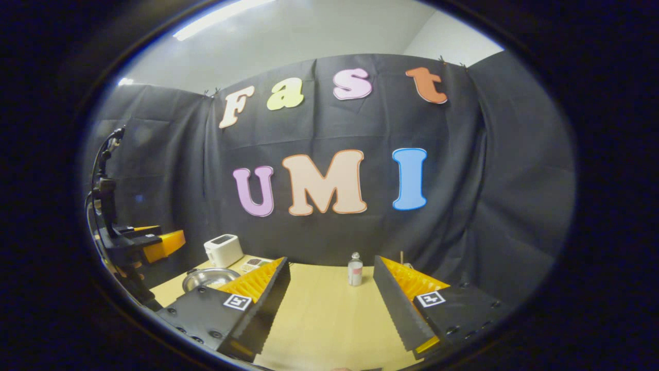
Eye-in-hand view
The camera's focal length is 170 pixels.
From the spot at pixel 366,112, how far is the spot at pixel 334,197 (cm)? 48.6 cm
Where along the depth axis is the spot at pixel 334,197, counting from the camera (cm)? 77.2 cm
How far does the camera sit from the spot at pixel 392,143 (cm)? 68.3 cm
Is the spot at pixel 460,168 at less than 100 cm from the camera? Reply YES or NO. YES
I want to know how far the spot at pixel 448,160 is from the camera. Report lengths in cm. 63.1 cm
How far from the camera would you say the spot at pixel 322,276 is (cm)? 71.1 cm
